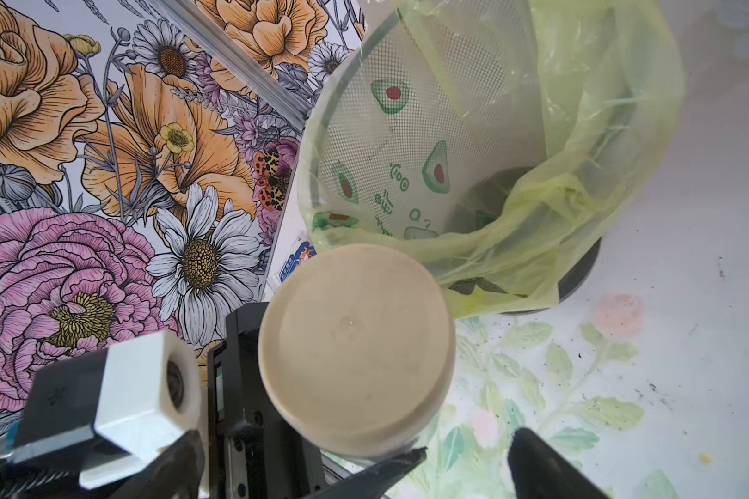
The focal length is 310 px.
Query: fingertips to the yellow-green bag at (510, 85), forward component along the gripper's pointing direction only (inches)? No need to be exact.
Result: Approx. 11in
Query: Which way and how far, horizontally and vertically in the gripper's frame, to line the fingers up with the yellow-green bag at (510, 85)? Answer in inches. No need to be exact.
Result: Right 6in, then up 4in
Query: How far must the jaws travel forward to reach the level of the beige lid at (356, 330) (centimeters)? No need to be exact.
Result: Approx. 4cm
